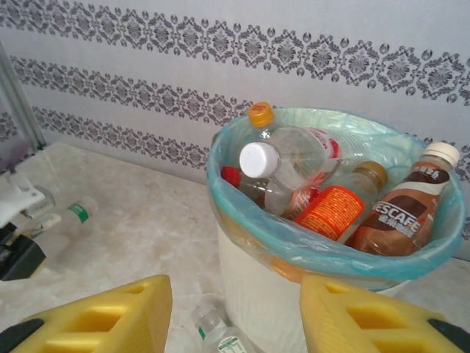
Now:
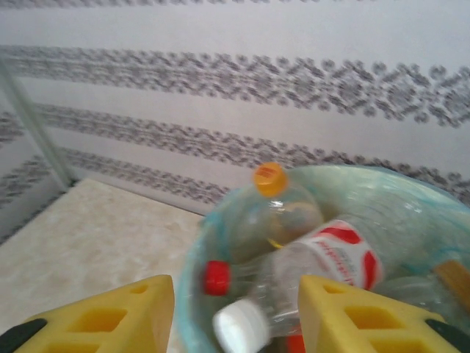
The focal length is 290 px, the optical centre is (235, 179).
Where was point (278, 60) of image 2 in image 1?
[267, 30]
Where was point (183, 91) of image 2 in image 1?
[179, 53]
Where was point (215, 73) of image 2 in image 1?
[211, 37]
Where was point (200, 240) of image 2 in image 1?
[218, 144]
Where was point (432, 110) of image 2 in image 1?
[378, 78]
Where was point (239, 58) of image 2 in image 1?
[234, 25]
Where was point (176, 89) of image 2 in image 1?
[172, 50]
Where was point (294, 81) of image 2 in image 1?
[278, 49]
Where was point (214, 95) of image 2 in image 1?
[208, 57]
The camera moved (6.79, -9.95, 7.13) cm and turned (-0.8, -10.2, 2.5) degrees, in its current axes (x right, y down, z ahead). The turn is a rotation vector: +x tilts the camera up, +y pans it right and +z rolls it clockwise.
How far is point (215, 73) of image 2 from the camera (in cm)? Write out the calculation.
Same point in image 1: (211, 37)
Lens distortion: small
With the camera's turn undone = (211, 37) rotated by (0.8, 10.2, -2.5) degrees = (256, 32)
Shift in x = 256 − 215 = 41 px
Pixels from centre = 256 − 235 = 21 px
Depth = (focal length × move right − pixels from centre × move ahead) / shift = (290 × 6.79 − 21 × 7.13) / 41 = (1969.1 − 149.73) / 41 = 1819.37 / 41 = 44.4 cm
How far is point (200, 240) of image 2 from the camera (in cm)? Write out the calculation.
Same point in image 1: (218, 144)
Lens distortion: small
With the camera's turn undone = (218, 144) rotated by (0.8, 10.2, -2.5) degrees = (268, 139)
Shift in y = 139 − 240 = -101 px
Pixels from centre = 139 − 179 = -40 px
Depth = (focal length × move down − pixels from centre × move ahead) / shift = (290 × (-9.95) − (-40) × 7.13) / (-101) = (-2885.5 − (-285.2)) / (-101) = -2600.3 / (-101) = 25.7 cm
